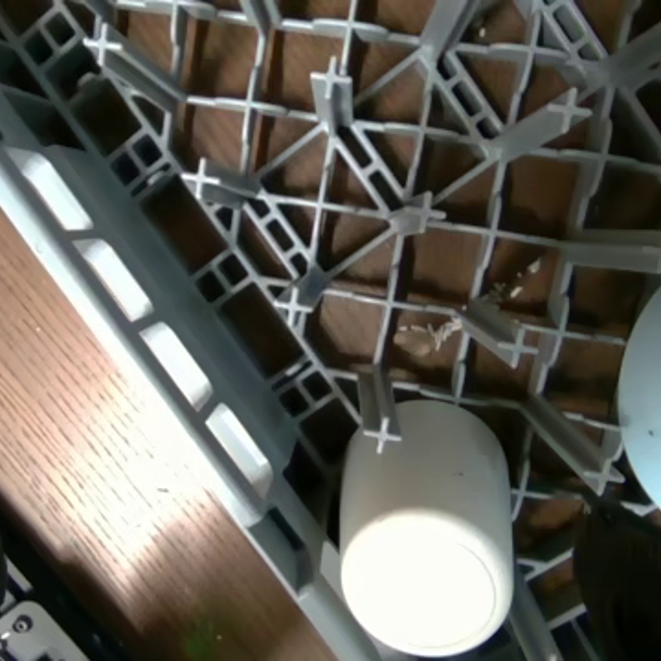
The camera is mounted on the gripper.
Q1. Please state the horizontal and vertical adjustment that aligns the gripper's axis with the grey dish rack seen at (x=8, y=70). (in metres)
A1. left: 0.119 metres, up: 0.061 metres

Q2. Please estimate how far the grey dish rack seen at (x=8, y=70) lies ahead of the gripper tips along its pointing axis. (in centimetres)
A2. 21.2 centimetres

